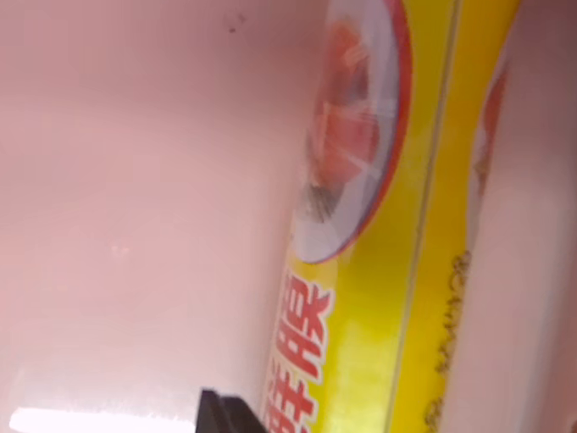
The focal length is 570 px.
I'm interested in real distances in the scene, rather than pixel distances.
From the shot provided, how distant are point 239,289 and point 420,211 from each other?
0.228ft

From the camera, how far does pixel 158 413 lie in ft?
0.677

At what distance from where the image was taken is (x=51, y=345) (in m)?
0.202

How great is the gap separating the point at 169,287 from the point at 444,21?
0.111 m

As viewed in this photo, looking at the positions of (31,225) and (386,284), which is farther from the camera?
(31,225)

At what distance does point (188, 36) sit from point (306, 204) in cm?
6.6

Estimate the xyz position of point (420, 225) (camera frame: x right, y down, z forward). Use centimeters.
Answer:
(2.7, 0.1, 15.2)

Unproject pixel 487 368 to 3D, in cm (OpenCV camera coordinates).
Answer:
(4.9, 3.6, 19.6)

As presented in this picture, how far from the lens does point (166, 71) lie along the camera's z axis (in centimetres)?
18.7

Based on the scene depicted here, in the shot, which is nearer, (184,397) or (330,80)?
(330,80)

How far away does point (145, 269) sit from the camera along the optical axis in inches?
7.81

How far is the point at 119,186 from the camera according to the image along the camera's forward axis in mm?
194

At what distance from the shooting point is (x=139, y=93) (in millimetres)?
188

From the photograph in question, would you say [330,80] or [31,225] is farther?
[31,225]

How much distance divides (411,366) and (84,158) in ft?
0.362

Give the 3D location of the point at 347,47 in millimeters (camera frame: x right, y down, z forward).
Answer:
(14, -39, 150)

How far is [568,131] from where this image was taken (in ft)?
0.606

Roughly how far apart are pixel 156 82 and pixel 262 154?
1.60 inches

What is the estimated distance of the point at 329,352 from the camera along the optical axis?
160 mm

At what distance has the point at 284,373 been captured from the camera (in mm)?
168
